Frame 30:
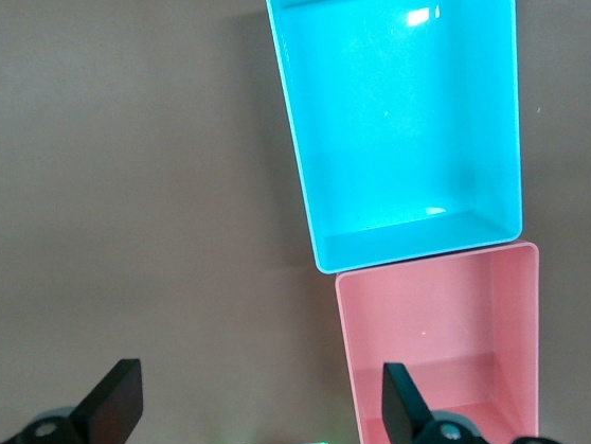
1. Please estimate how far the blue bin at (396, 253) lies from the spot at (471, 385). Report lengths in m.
0.311 m
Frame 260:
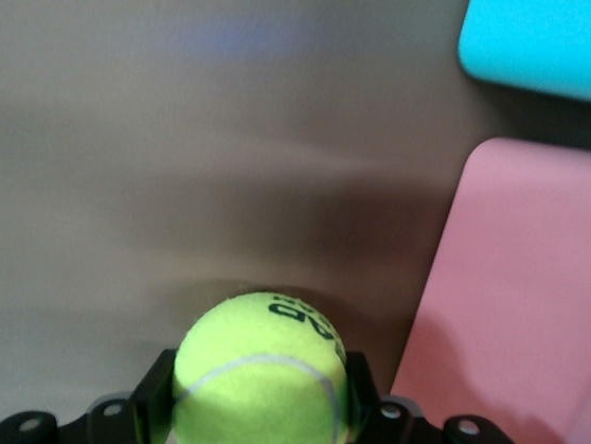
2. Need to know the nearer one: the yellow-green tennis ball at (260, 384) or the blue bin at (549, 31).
The blue bin
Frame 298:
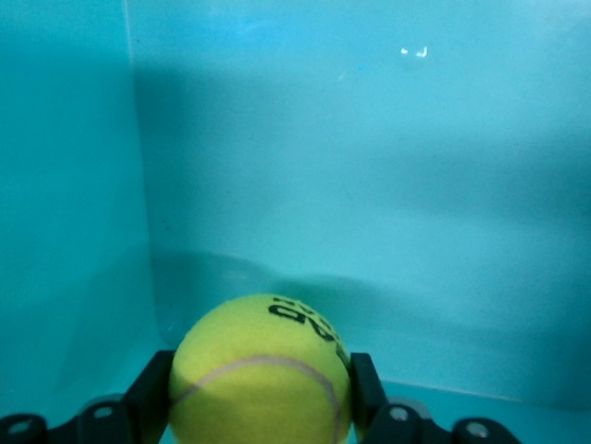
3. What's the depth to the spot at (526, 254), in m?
0.169 m
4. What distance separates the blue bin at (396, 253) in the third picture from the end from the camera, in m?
0.490 m
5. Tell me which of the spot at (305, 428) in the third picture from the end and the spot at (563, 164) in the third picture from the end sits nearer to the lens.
The spot at (563, 164) in the third picture from the end
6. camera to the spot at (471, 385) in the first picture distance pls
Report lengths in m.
0.644 m
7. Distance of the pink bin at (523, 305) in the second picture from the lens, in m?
0.118 m
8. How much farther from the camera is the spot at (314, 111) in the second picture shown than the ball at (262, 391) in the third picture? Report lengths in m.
0.024 m
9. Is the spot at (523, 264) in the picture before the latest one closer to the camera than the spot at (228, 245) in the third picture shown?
Yep
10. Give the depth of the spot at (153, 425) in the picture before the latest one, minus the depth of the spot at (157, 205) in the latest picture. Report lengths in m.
-0.066 m
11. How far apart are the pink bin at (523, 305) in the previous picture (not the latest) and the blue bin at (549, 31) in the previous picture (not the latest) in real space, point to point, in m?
0.073 m
